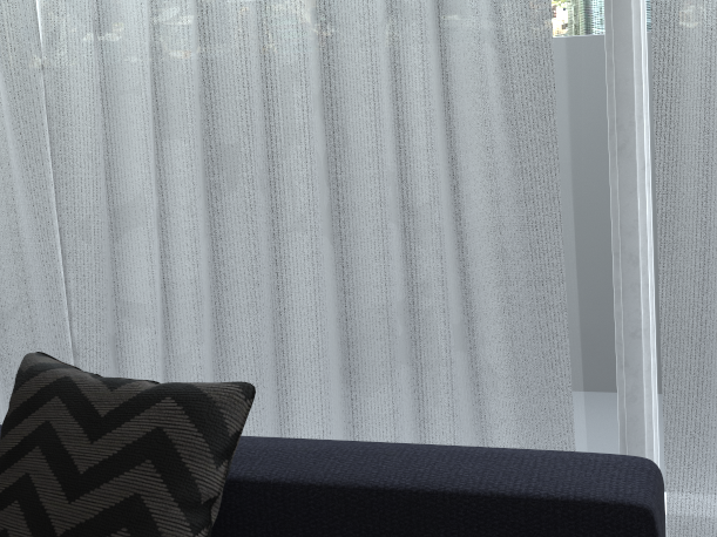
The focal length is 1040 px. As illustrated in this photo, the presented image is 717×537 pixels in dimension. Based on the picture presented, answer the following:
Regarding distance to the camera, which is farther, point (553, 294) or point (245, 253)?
point (245, 253)

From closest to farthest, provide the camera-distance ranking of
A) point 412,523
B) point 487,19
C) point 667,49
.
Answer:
1. point 412,523
2. point 667,49
3. point 487,19

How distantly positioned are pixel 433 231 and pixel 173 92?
63 centimetres

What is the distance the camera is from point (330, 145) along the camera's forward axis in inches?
81.1

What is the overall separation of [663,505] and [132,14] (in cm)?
145

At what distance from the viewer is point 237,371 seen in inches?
89.5

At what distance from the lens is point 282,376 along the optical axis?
7.32 feet

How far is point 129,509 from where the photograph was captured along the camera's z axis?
1.47 metres

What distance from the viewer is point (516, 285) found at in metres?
2.07

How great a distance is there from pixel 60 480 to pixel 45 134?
1011mm

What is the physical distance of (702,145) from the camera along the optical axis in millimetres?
1871

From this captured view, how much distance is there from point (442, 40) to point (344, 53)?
212 mm

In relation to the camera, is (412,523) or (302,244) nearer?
(412,523)

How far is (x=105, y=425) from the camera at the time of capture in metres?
1.55

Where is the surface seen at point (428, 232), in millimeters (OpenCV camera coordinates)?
(143, -73, 2101)

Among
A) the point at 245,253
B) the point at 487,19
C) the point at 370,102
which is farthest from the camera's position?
the point at 245,253

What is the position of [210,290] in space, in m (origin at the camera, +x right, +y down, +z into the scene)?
(-0.31, 0.04, 2.23)

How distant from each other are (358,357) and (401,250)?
24 centimetres

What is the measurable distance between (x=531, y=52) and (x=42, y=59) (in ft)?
3.48

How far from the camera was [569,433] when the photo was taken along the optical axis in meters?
2.09

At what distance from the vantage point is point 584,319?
2.14 m

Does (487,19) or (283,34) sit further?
(283,34)

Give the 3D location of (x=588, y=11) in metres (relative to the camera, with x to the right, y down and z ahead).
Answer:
(0.45, -0.51, 1.99)
